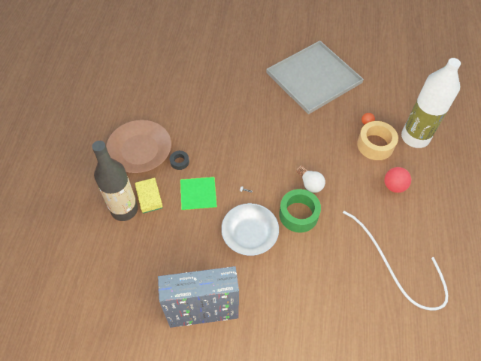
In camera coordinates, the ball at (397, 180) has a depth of 4 ft.
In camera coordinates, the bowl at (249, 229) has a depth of 4 ft.
